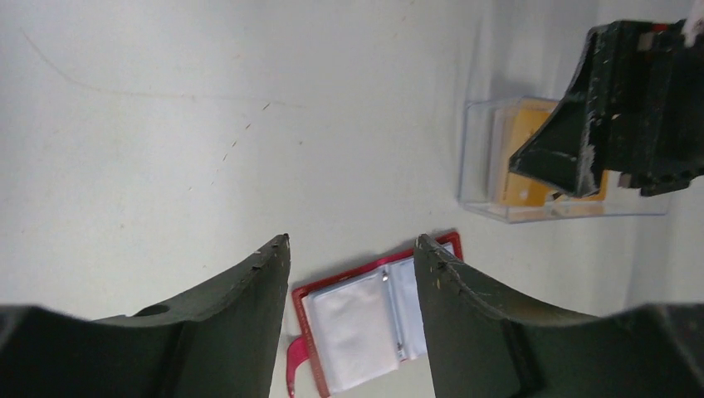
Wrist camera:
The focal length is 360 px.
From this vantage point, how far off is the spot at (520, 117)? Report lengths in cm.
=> I'd estimate 30.9 cm.
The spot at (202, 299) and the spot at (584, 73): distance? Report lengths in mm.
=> Close to 241 mm.
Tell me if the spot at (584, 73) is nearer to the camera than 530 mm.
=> yes
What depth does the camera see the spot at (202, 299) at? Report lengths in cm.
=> 8.1 cm or so.
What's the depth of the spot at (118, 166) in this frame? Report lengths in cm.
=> Approximately 22.8 cm.
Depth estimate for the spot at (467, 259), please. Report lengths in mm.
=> The depth is 339 mm.
